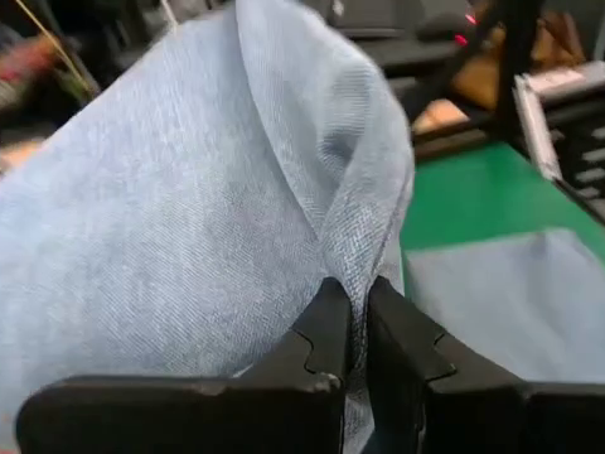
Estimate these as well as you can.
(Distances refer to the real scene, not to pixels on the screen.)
How far apart, point to point, are pixel (528, 86) and pixel (95, 160)?
Answer: 600 mm
does pixel (528, 64) sit further than 200 mm away from the lens
Yes or no?
Answer: yes
Distance from camera to pixel (154, 265): does it exceed 100 mm? Yes or no?
Answer: yes
Can you tell how far pixel (172, 83) is from the camera?
Answer: 182 mm
Given 200 mm, is pixel (238, 162) nearer the camera than that? Yes or no?
Answer: yes
Tell me the distance from the viewpoint to pixel (95, 160).
Answer: 175 mm
